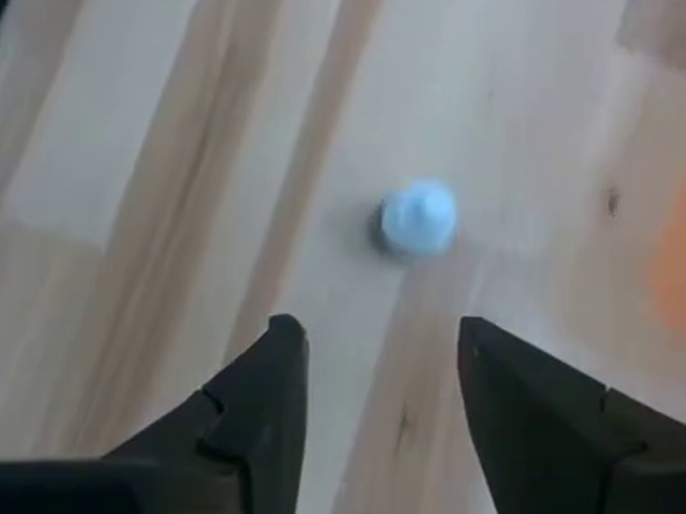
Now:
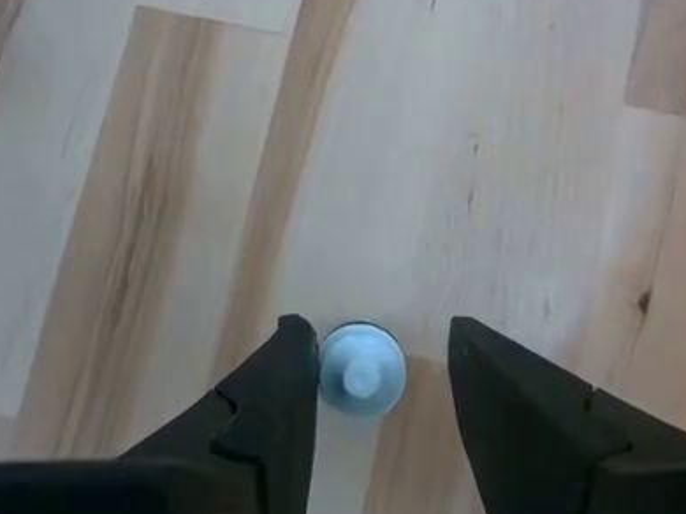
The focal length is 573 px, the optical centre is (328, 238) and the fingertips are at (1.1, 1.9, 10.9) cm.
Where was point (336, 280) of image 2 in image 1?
[380, 162]
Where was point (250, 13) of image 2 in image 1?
out of view
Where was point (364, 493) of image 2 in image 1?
[391, 312]
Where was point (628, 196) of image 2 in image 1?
[610, 118]
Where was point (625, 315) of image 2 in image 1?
[599, 207]
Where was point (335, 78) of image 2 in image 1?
out of view
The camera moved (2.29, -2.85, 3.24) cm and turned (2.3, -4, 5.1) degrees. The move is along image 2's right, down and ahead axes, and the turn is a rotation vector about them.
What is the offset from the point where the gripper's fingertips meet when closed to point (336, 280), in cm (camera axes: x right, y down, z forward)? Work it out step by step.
Same point in image 1: (380, 162)
Lens distortion: small
With the camera's turn undone = (380, 162) rotated by (-2.3, 4, -5.1) degrees = (414, 179)
Disparity in y = 179 - 280 = -101 px
Pixels from centre = 179 - 238 = -59 px
Depth = (focal length × move down - pixels from centre × move ahead) / disparity = (573 × (-2.85) - (-59) × 3.24) / (-101) = (-1633.05 - (-191.16)) / (-101) = -1441.89 / (-101) = 14.3 cm
Right of the camera = (x - centre x) × depth / focal length = (336 - 328) × 14.3 / 573 = 0.2 cm
Down from the camera = (y - centre y) × depth / focal length = (280 - 238) × 14.3 / 573 = 1.0 cm
From the fingertips = (right, down, depth) - fingertips = (0.2, 1.0, 14.3) - (1.1, 1.9, 10.9) = (-0.9, -0.9, 3.4) cm
If I closed now, would that point be between the fingertips? no
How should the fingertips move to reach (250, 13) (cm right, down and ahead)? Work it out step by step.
Same point in image 1: out of view, so can't triangulate
Estimated depth ≈ 15.1 cm
Right of the camera = (x - centre x) × depth / focal length = (250 - 328) × 15.1 / 573 = -2.1 cm
Down from the camera = (y - centre y) × depth / focal length = (13 - 238) × 15.1 / 573 = -5.9 cm
From the fingertips = (right, down, depth) - fingertips = (-2.1, -5.9, 15.1) - (1.1, 1.9, 10.9) = (-3.2, -7.8, 4.2) cm
If I closed now, would that point be between the fingertips? no
